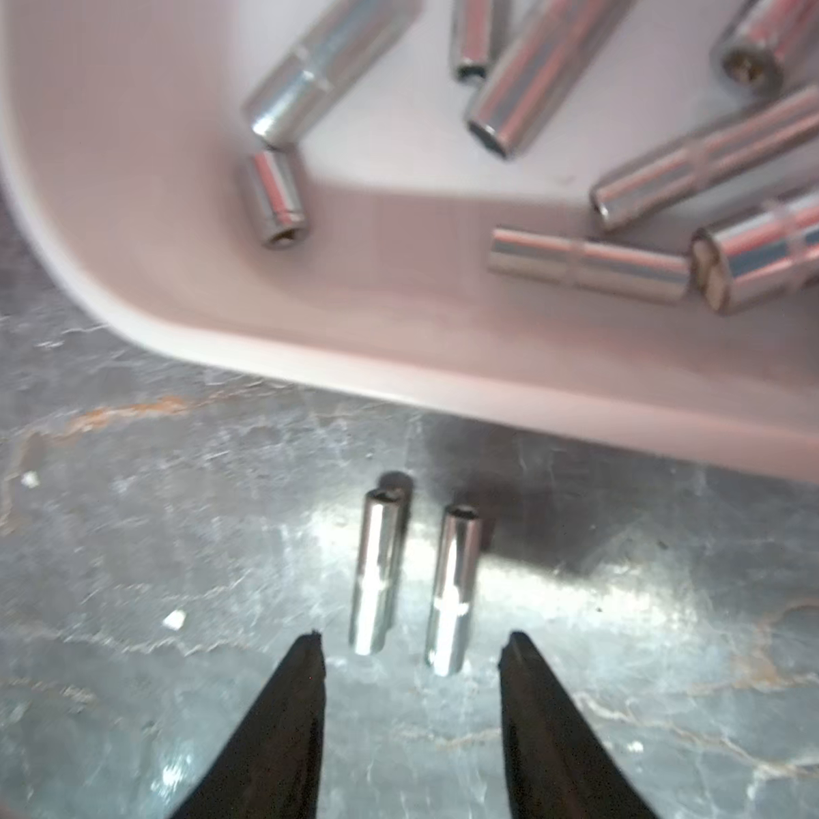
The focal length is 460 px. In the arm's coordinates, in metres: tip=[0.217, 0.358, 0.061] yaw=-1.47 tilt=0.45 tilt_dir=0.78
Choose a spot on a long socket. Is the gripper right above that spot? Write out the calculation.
Long socket: at (461, 527)
Going straight down, the gripper lands at: (449, 571)
Error right in the picture ≈ 0.003 m
Error up in the picture ≈ 0.012 m
Picture right, in the arm's axes = (cos(yaw), sin(yaw)) = (cos(-1.47), sin(-1.47)) = (0.101, -0.995)
Picture up, in the arm's axes = (-sin(yaw), cos(yaw)) = (0.995, 0.101)
Move = error right × picture right + error up × picture up = 0.003 × (0.101, -0.995) + 0.012 × (0.995, 0.101) = (0.012, -0.002) m
New position = tip + move = (0.217, 0.358) + (0.012, -0.002) = (0.229, 0.356) m
Length of the move = √(0.012² + (-0.002)²) = 0.012 m
Lined up (within 0.02 m)? 0.012 < 0.02, so yes
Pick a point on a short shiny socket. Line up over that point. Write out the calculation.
Short shiny socket: at (802, 240)
Going straight down, the gripper lands at: (449, 571)
Error right in the picture ≈ 0.075 m
Error up in the picture ≈ 0.082 m
Picture right, in the arm's axes = (cos(yaw), sin(yaw)) = (cos(-1.47), sin(-1.47)) = (0.101, -0.995)
Picture up, in the arm's axes = (-sin(yaw), cos(yaw)) = (0.995, 0.101)
Move = error right × picture right + error up × picture up = 0.075 × (0.101, -0.995) + 0.082 × (0.995, 0.101) = (0.089, -0.066) m
New position = tip + move = (0.217, 0.358) + (0.089, -0.066) = (0.306, 0.292) m
Length of the move = √(0.089² + (-0.066)²) = 0.111 m
Lined up to begin with (within 0.02 m)? 0.111 ≥ 0.02, so no
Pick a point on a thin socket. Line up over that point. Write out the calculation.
Thin socket: at (588, 265)
Going straight down, the gripper lands at: (449, 571)
Error right in the picture ≈ 0.033 m
Error up in the picture ≈ 0.080 m
Picture right, in the arm's axes = (cos(yaw), sin(yaw)) = (cos(-1.47), sin(-1.47)) = (0.101, -0.995)
Picture up, in the arm's axes = (-sin(yaw), cos(yaw)) = (0.995, 0.101)
Move = error right × picture right + error up × picture up = 0.033 × (0.101, -0.995) + 0.080 × (0.995, 0.101) = (0.083, -0.025) m
New position = tip + move = (0.217, 0.358) + (0.083, -0.025) = (0.300, 0.333) m
Length of the move = √(0.083² + (-0.025)²) = 0.087 m
Lined up to begin with (within 0.02 m)? 0.087 ≥ 0.02, so no
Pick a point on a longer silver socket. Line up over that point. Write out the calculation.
Longer silver socket: at (757, 134)
Going straight down, the gripper lands at: (449, 571)
Error right in the picture ≈ 0.068 m
Error up in the picture ≈ 0.106 m
Picture right, in the arm's axes = (cos(yaw), sin(yaw)) = (cos(-1.47), sin(-1.47)) = (0.101, -0.995)
Picture up, in the arm's axes = (-sin(yaw), cos(yaw)) = (0.995, 0.101)
Move = error right × picture right + error up × picture up = 0.068 × (0.101, -0.995) + 0.106 × (0.995, 0.101) = (0.112, -0.057) m
New position = tip + move = (0.217, 0.358) + (0.112, -0.057) = (0.329, 0.301) m
Length of the move = √(0.112² + (-0.057)²) = 0.126 m
Lined up to begin with (within 0.02 m)? 0.126 ≥ 0.02, so no
